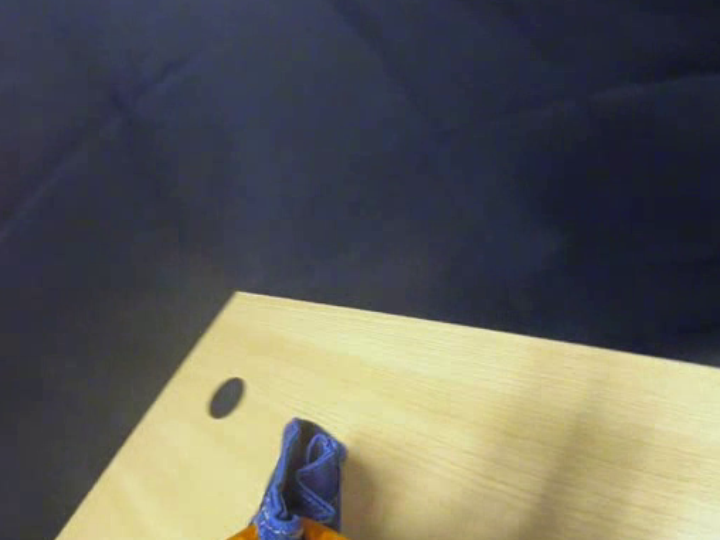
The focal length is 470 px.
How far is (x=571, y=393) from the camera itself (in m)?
0.298

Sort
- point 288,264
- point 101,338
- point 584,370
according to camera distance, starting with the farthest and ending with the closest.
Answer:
1. point 288,264
2. point 101,338
3. point 584,370

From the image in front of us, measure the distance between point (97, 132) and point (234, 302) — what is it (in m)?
0.310

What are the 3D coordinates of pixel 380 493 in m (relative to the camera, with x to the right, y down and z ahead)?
(0.022, 0.187, 0.302)

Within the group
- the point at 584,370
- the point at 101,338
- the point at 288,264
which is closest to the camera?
the point at 584,370

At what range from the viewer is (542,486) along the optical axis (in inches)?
10.00

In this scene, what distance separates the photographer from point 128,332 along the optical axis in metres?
0.476

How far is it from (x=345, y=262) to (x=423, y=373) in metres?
0.341

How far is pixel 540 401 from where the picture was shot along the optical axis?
30.7cm

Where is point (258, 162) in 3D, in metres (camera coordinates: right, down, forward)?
(-0.130, -0.168, 0.589)

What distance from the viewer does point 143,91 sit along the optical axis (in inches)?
18.54

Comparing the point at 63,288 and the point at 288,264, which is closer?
the point at 63,288

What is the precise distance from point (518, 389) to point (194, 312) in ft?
1.338

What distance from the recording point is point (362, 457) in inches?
13.24

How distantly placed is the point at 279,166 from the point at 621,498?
1.883 ft

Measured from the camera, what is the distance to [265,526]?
108 mm

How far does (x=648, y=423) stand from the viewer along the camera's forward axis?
24.8cm

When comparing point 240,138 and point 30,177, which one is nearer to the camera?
point 30,177

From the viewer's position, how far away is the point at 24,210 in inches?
14.61

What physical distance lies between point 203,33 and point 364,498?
62.1cm

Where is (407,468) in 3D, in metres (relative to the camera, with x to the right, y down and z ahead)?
(0.042, 0.167, 0.313)

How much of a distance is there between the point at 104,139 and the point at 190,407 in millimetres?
369

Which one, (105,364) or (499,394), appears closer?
(499,394)
